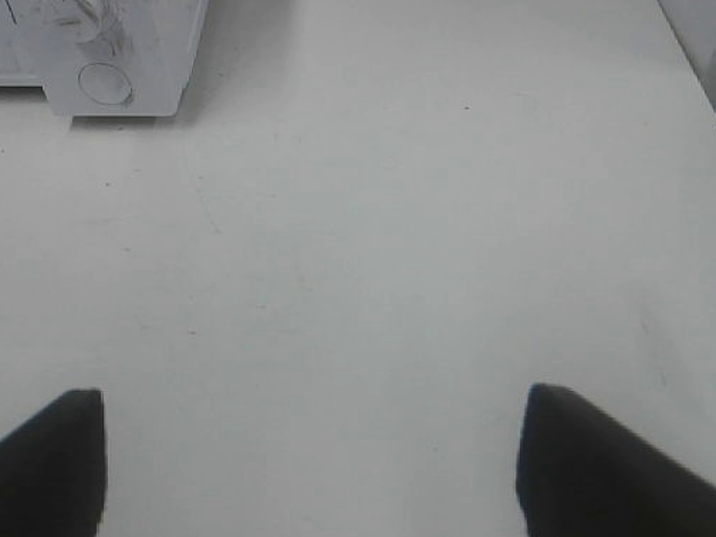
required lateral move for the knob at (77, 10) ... left
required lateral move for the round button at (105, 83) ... left
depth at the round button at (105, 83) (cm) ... 50
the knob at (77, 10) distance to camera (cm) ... 44
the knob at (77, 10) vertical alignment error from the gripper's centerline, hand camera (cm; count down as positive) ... -5
